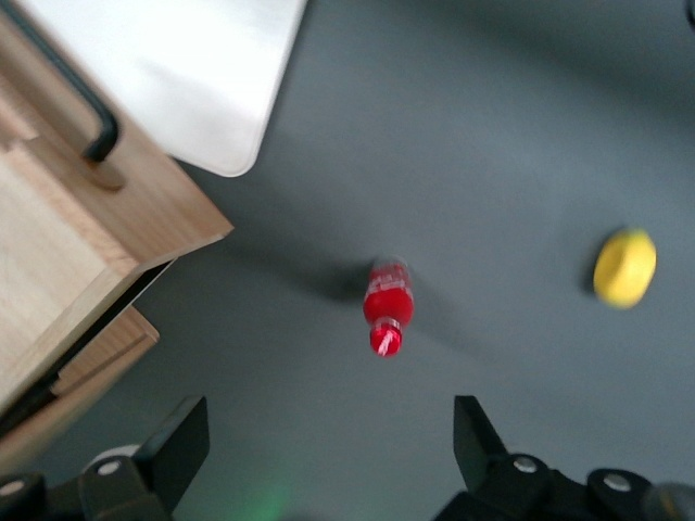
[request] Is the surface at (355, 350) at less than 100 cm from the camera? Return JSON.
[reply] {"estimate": true}
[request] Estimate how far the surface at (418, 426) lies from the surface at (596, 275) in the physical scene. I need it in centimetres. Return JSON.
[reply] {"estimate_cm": 31.5}
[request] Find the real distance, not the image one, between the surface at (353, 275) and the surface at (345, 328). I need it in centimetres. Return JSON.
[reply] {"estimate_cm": 7.8}
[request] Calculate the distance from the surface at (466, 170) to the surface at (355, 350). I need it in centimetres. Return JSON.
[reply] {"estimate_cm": 27.8}
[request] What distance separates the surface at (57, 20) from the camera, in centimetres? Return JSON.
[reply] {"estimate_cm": 50.1}
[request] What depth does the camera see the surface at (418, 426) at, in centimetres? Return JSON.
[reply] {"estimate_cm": 60.3}
